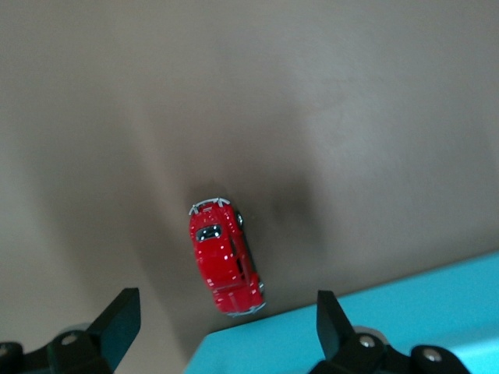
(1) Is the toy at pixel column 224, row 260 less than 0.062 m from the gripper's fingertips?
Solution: Nope.
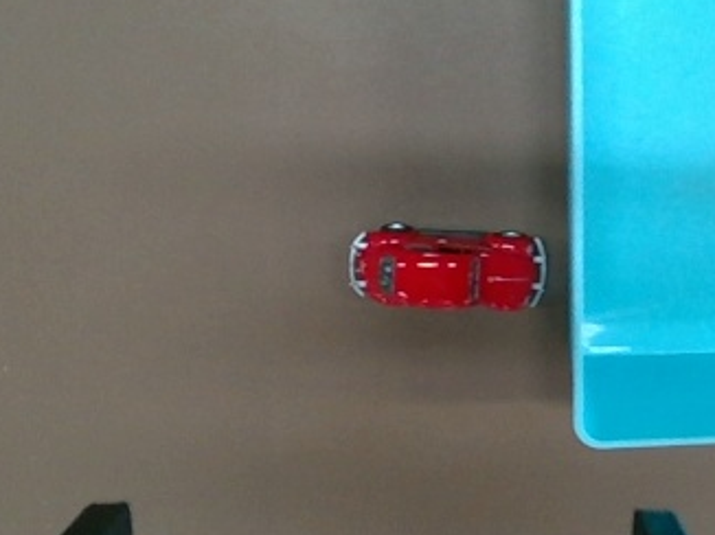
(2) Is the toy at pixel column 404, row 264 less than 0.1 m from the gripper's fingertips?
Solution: Nope.
